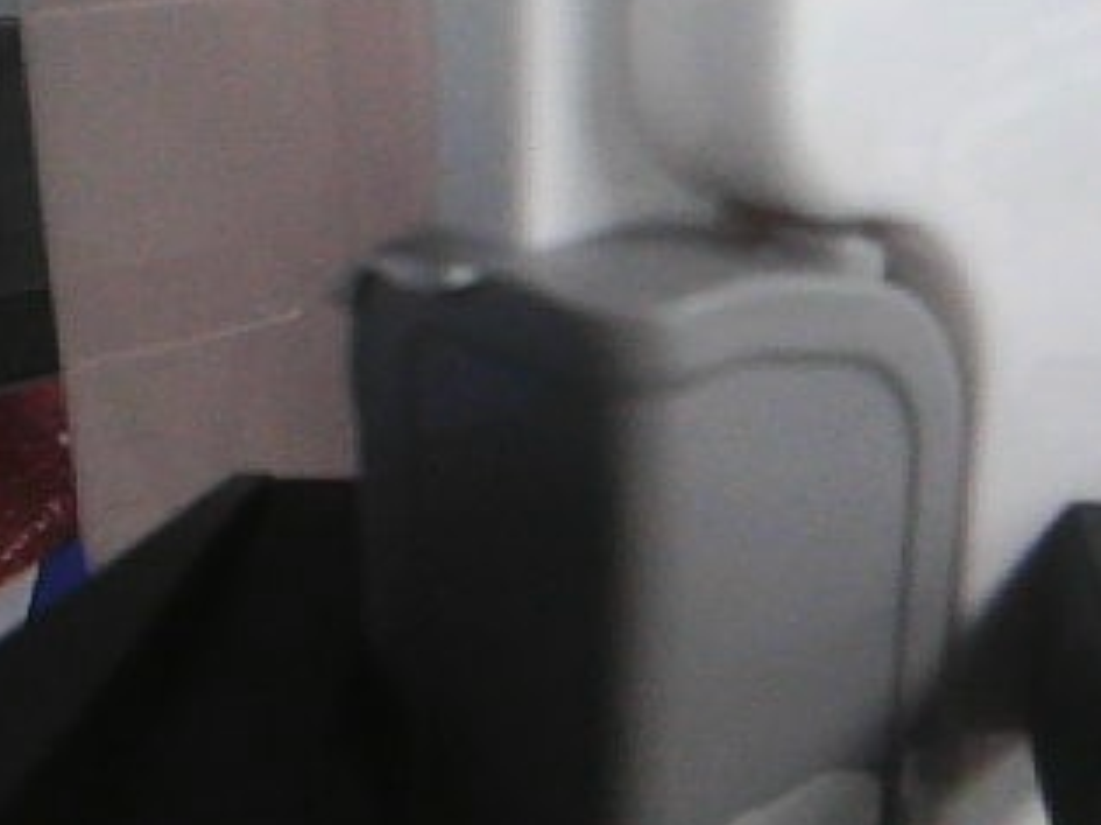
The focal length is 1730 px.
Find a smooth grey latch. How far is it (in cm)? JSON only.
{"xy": [662, 456], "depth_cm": 8.4}
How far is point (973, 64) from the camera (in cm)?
9.9
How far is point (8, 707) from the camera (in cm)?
8.0
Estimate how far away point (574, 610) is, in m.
0.09
